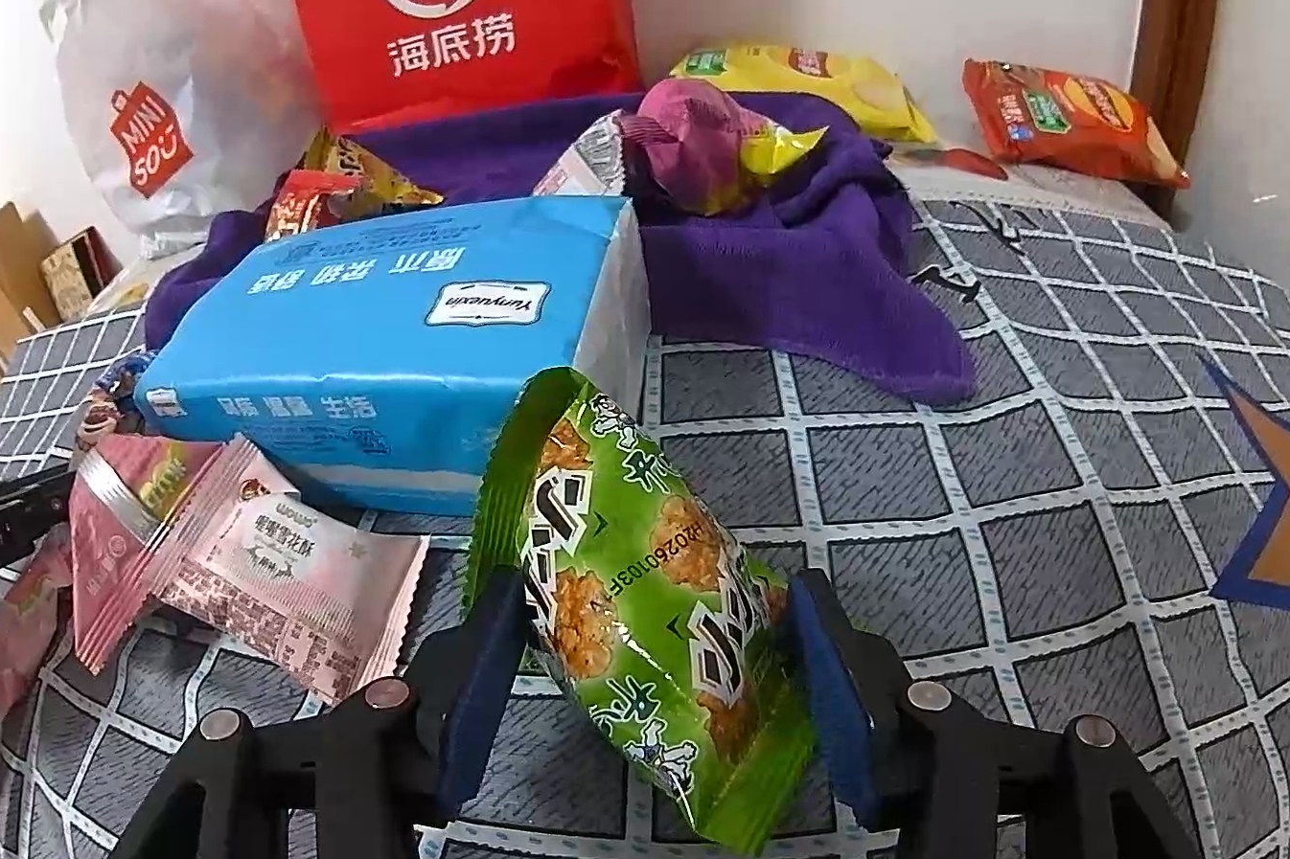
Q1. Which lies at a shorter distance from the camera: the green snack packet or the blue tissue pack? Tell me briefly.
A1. The green snack packet is nearer the lens.

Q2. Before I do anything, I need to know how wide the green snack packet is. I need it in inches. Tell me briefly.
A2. Somewhere near 1.6 in.

